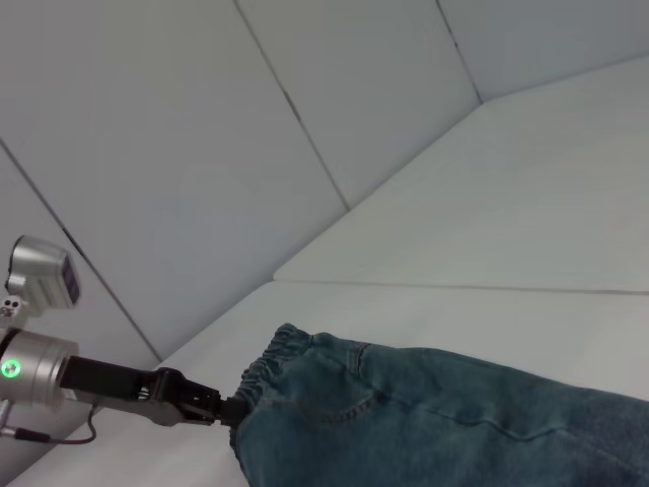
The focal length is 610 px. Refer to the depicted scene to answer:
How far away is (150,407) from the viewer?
1.646 feet

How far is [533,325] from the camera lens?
1.623ft

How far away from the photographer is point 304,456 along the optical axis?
1.563 feet

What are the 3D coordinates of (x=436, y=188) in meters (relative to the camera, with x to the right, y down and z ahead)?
(0.161, -0.087, 0.938)

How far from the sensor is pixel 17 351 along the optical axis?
0.50 m

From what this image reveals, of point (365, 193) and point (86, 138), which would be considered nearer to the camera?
point (86, 138)

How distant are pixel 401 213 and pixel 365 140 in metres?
0.21

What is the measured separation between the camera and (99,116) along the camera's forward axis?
2.761 ft

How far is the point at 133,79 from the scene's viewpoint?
0.86 metres

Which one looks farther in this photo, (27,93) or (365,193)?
(365,193)

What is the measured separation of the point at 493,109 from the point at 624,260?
72.8 cm

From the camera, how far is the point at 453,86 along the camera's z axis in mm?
1175

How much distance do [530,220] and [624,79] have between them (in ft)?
1.35

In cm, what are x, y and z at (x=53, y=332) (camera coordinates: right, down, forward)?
(-37.0, 11.6, 82.7)

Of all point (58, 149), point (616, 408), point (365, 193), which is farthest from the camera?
point (365, 193)

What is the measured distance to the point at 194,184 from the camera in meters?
0.92

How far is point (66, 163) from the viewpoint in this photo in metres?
0.82

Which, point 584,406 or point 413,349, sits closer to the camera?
point 584,406

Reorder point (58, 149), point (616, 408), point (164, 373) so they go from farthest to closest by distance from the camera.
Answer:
point (58, 149), point (164, 373), point (616, 408)

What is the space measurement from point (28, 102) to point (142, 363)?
0.38 meters

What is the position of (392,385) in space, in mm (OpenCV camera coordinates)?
(50, 114, 499)

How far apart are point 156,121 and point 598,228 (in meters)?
0.61

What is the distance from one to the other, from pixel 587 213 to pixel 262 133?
1.731 feet
